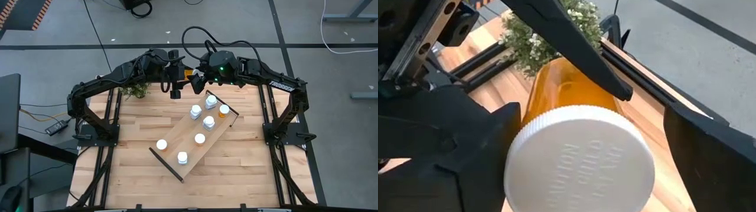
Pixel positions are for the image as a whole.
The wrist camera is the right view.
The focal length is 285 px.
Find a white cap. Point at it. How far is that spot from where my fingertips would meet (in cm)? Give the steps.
Where the fingertips would meet: at (596, 112), depth ≈ 10.9 cm
White cap: at (580, 168), depth ≈ 8.5 cm
Forward = object depth − fingertip depth = 8.5 − 10.9 = -2.4 cm
Right of the fingertips ≈ -0.7 cm
Down from the fingertips ≈ 1.3 cm
Straight-line distance = √(forward² + right² + down²) = √((-2.4)² + (-0.7)² + 1.3²) = 2.8 cm
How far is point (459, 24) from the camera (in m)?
0.140
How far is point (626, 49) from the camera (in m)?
1.748
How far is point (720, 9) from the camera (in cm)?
180.5
